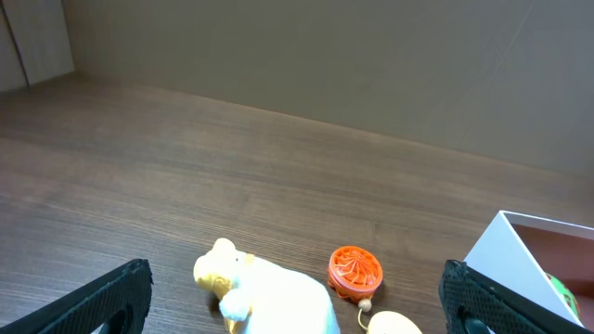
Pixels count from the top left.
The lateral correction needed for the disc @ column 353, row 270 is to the right.
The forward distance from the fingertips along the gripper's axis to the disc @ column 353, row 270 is fourteen centimetres.
